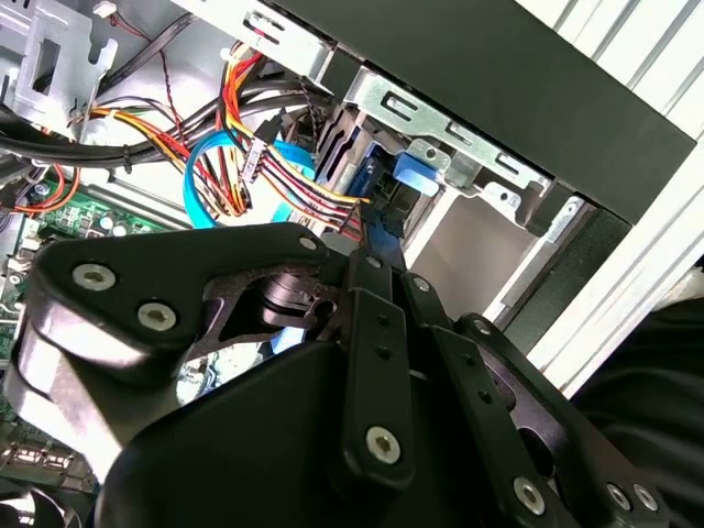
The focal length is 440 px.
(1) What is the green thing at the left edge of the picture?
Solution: A circuit board
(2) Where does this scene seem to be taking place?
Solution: Inside an open computer case
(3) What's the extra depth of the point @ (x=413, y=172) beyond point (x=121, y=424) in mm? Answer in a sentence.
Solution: The depth of the point @ (x=413, y=172) exceeds that of point (x=121, y=424) by 94 millimeters.
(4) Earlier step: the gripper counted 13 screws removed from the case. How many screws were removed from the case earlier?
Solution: 13 screws were removed from the case.
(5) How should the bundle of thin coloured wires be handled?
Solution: Gently, without yanking or pinching them
